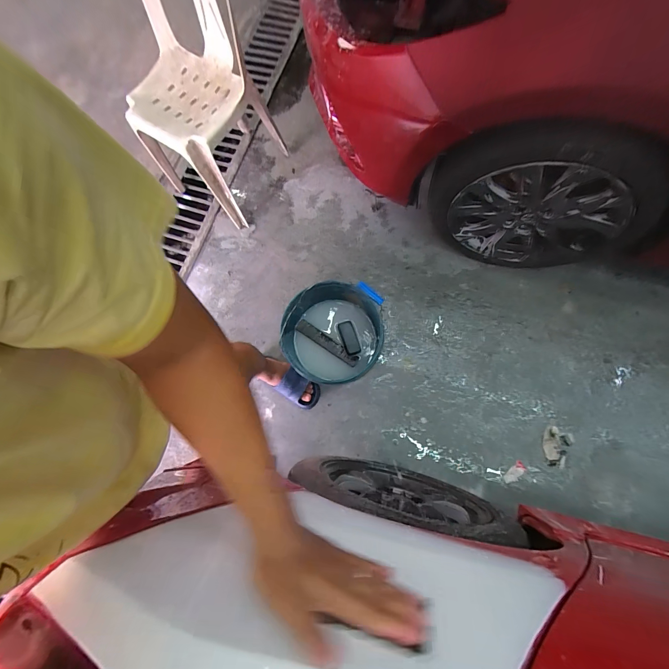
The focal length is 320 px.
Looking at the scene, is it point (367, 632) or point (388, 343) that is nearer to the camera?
point (367, 632)

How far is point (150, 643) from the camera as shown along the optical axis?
288 mm

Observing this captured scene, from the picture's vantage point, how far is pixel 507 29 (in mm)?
600

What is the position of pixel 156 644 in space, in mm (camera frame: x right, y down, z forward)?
(-155, 272, 286)

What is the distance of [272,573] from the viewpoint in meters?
0.313

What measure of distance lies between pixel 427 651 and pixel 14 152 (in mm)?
461

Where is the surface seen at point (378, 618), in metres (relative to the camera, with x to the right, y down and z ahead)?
(0.043, 0.271, 0.302)

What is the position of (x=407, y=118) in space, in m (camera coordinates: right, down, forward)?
(0.240, -0.700, 1.034)

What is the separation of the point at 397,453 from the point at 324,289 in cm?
64.0

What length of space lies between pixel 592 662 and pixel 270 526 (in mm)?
349

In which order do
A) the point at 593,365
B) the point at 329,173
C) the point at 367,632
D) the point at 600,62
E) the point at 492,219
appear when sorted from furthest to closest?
the point at 329,173 → the point at 593,365 → the point at 492,219 → the point at 600,62 → the point at 367,632

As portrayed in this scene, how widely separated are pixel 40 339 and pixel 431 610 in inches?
16.62

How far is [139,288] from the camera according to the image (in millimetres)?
238

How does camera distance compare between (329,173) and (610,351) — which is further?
(329,173)

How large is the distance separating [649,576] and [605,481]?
506mm

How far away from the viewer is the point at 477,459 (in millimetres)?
1092

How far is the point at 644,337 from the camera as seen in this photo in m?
1.198

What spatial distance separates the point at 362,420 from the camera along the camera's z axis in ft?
3.904

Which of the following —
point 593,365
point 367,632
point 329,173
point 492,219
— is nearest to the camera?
point 367,632

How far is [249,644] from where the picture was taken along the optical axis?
0.279m

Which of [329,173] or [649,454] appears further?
[329,173]

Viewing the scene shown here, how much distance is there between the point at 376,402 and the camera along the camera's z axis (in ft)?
3.908

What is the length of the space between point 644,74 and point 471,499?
1.165 meters
